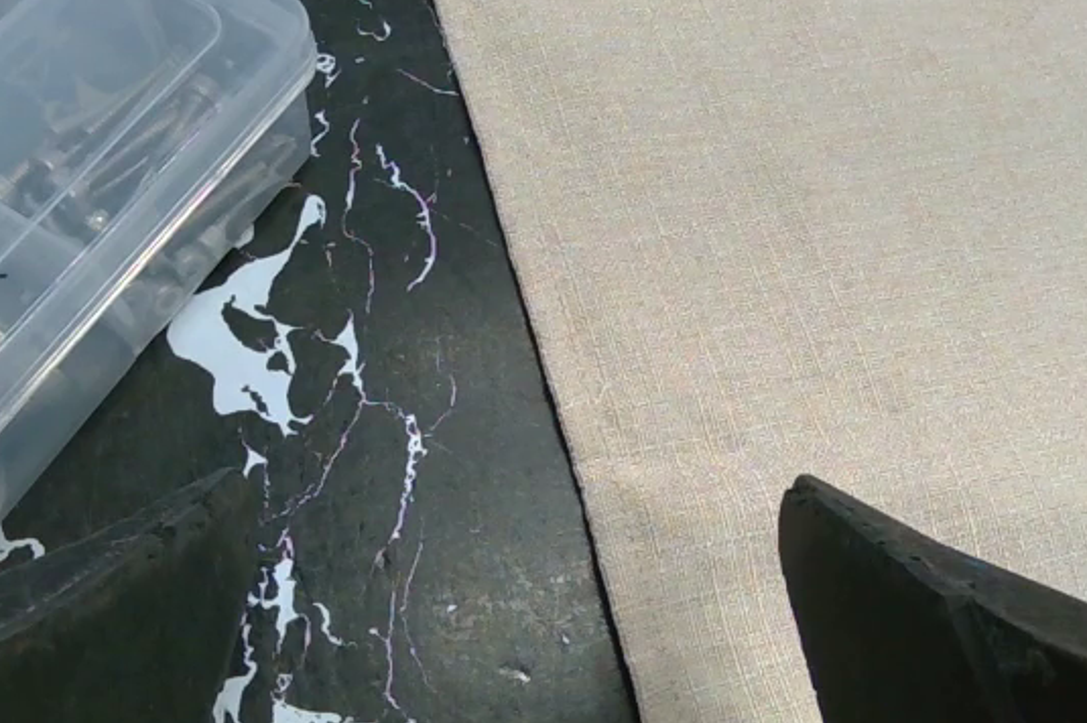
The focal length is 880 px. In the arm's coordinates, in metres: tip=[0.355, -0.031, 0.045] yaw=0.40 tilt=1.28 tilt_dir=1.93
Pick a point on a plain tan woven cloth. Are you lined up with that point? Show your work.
Plain tan woven cloth: at (949, 153)
Spot straight below the gripper: (496, 537)
Gap right in the picture ~ 0.120 m
Gap up in the picture ~ 0.107 m
Picture right, in the arm's axes = (cos(yaw), sin(yaw)) = (cos(0.40), sin(0.40)) = (0.921, 0.389)
Picture up, in the arm's axes = (-sin(yaw), cos(yaw)) = (-0.389, 0.921)
Move = gap right * picture right + gap up * picture up = 0.120 * (0.921, 0.389) + 0.107 * (-0.389, 0.921) = (0.069, 0.145) m
Goal = tip + move = (0.355, -0.031) + (0.069, 0.145) = (0.424, 0.114) m
Distance to move = sqrt(0.069**2 + 0.145**2) = 0.161 m
Lined up (within 0.02 m)? 0.161 >= 0.02, so no
